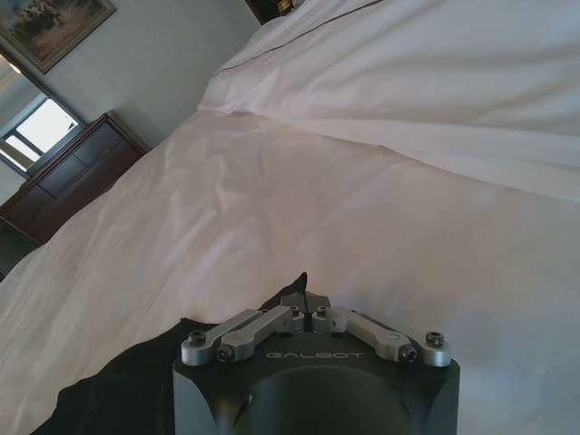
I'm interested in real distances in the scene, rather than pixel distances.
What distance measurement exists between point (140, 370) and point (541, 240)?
0.351m

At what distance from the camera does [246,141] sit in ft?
2.295

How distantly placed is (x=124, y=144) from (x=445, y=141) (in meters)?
2.930

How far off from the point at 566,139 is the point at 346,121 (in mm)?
217

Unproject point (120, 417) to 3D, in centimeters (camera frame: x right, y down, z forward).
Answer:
(-14.8, 17.6, 31.4)

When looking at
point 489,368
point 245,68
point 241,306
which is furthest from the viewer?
point 245,68

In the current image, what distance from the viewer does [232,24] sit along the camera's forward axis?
3.179 metres

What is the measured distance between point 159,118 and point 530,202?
133.97 inches

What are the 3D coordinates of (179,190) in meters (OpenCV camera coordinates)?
(-0.211, -0.058, 0.706)

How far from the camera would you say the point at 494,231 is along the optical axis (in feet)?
0.710

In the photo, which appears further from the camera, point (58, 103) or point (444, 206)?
point (58, 103)

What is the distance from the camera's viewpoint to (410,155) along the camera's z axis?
313 millimetres

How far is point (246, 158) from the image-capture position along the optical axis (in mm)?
626

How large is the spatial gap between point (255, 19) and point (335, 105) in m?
3.328

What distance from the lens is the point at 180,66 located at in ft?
10.323

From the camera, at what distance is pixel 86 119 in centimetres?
302.3

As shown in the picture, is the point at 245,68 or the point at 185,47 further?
the point at 185,47

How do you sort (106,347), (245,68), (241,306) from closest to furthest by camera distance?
(241,306) < (106,347) < (245,68)

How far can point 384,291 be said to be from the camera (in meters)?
0.240

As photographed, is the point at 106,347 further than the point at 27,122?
No

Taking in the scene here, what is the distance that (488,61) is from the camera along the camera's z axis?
0.753ft

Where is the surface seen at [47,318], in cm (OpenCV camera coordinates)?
(-44.5, 18.4, 65.7)

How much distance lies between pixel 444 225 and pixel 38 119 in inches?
137.70
